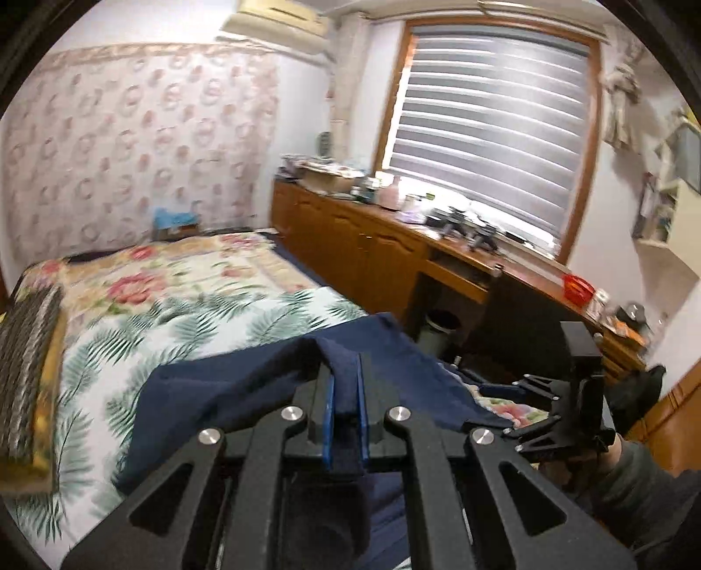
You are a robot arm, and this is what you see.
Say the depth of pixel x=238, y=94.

1.499 metres

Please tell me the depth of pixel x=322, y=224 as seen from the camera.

1.827 metres

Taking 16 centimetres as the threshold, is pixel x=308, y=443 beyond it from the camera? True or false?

False

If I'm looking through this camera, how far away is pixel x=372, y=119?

1.808 metres

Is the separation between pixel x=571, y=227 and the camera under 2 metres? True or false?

True

